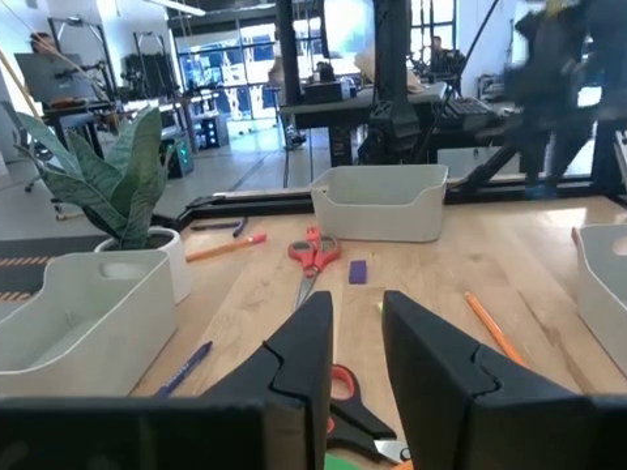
| hand lateral shift for the blue pen (centimeters; positive means right) | -12.6 |
| distance from camera to the blue pen (centimeters) | 38.8 |
| the blue pen vertical offset from gripper line, tool frame (centimeters; positive means down) | 18.2 |
